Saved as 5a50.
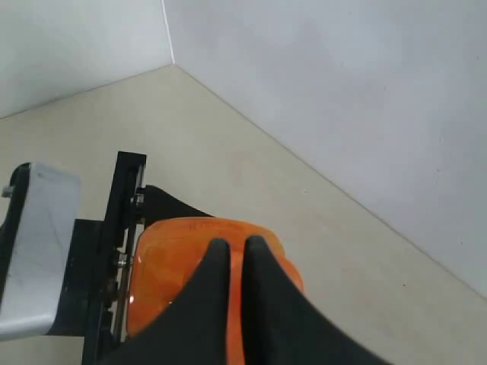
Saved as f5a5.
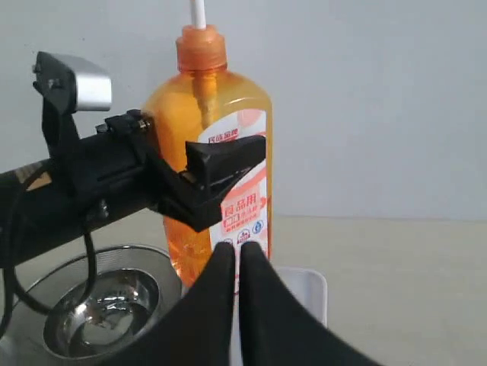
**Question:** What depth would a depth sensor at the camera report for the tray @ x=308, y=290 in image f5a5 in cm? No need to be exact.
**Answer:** 53

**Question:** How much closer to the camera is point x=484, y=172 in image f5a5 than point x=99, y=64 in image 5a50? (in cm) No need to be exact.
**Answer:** 21

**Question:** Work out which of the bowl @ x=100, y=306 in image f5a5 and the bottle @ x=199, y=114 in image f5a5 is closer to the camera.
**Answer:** bottle

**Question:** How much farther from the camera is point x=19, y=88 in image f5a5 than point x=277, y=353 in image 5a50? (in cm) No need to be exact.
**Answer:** 65

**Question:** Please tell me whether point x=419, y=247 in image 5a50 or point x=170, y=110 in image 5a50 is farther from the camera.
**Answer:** point x=170, y=110 in image 5a50

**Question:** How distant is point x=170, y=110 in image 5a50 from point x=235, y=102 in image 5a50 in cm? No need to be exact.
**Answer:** 13

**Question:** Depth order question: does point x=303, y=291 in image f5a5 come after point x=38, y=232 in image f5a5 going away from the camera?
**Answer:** Yes

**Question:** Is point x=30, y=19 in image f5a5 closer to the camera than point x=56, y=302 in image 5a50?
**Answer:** No

